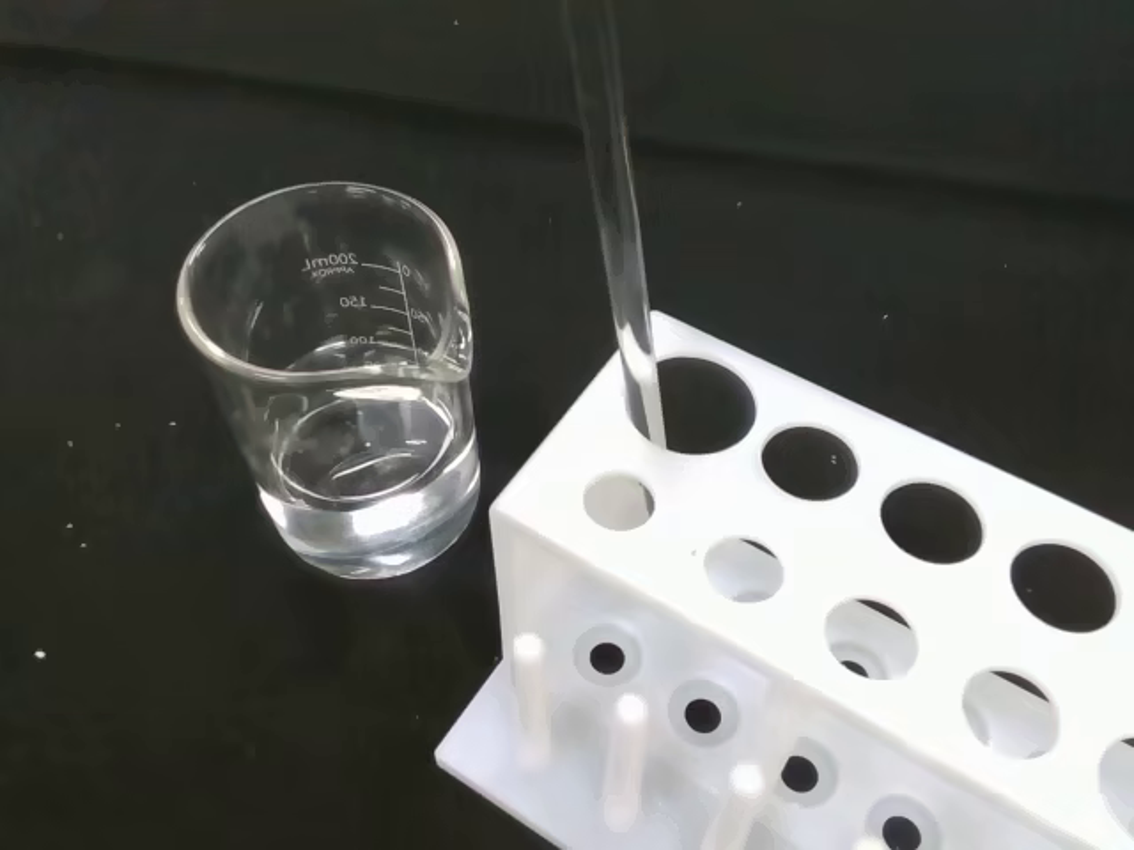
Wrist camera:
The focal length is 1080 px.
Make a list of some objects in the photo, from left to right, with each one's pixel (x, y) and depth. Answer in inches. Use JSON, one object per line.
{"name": "clear glass beaker", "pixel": [330, 321], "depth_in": 12.3}
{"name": "glass stirring rod", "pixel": [590, 29], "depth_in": 6.9}
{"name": "white test tube rack", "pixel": [847, 625], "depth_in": 12.0}

